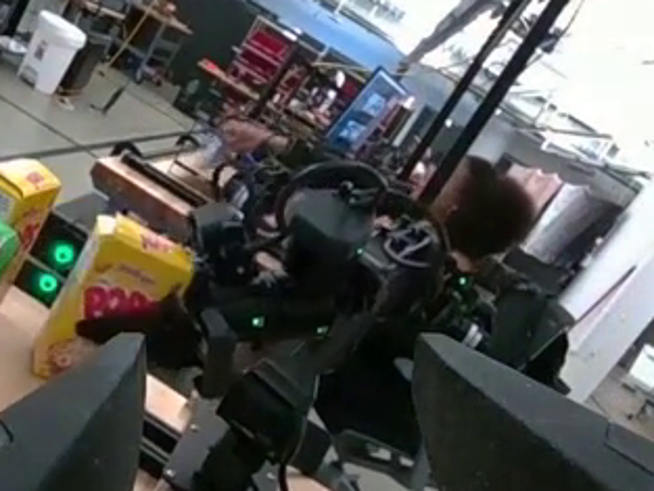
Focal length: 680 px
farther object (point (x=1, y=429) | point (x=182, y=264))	Point (x=182, y=264)
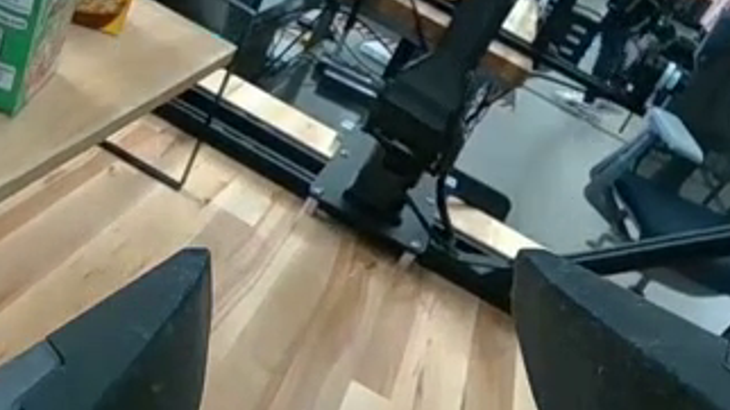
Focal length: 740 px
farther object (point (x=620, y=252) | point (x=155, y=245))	Point (x=620, y=252)
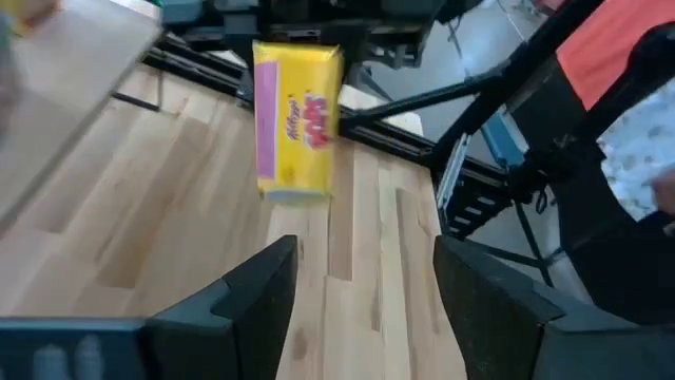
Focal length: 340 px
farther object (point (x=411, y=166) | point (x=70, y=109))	Point (x=411, y=166)
